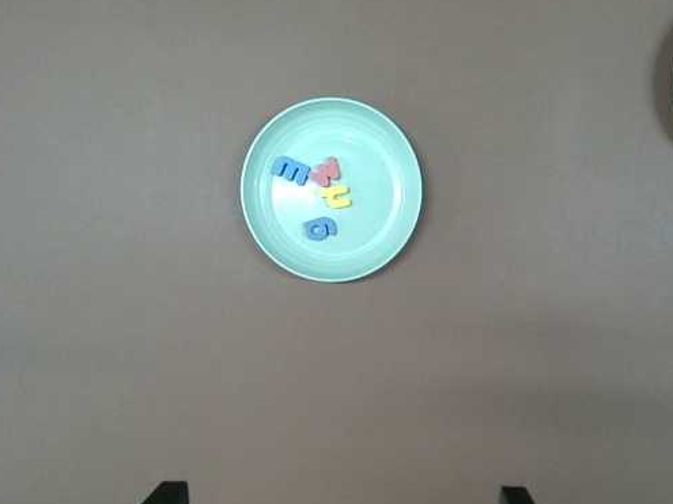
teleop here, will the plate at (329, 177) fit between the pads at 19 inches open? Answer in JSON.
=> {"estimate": true}
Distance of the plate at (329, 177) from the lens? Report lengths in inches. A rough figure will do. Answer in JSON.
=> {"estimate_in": 23}
